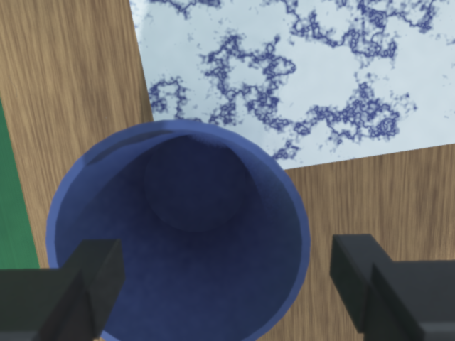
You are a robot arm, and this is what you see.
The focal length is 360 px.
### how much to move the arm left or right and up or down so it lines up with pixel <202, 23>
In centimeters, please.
1.2 cm to the left, then 7.4 cm up

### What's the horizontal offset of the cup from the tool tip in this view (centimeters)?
2.2 cm to the left

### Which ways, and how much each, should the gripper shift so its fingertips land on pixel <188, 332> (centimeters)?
1.5 cm to the left, then 4.7 cm down, then 2.1 cm forward

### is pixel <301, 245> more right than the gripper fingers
yes

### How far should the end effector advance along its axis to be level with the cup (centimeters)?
9.2 cm

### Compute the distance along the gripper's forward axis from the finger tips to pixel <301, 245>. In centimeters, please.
1.4 cm

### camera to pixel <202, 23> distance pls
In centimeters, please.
18.4 cm

